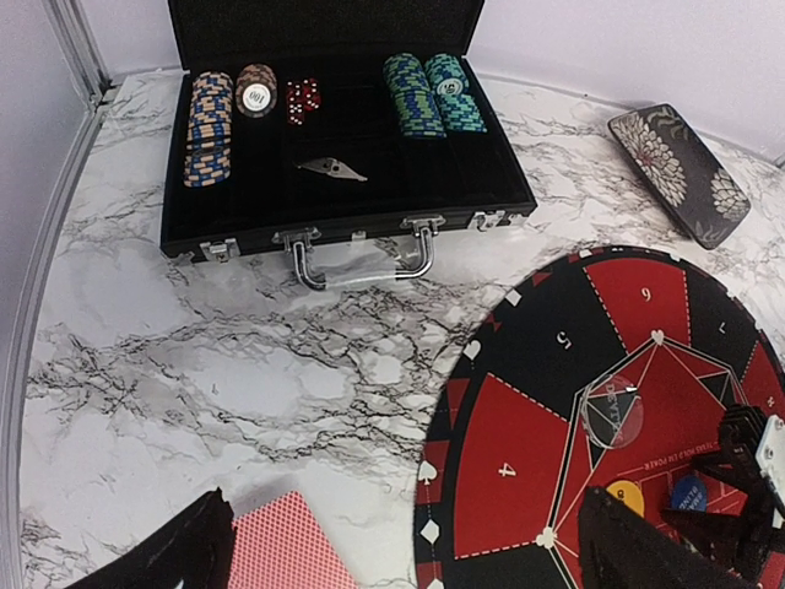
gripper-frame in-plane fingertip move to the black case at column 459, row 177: 4.7 cm right, 4.3 cm up
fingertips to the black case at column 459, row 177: 29.2 cm
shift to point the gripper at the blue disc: 25.5 cm right, 18.1 cm down
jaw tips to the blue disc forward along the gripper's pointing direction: 12.0 cm
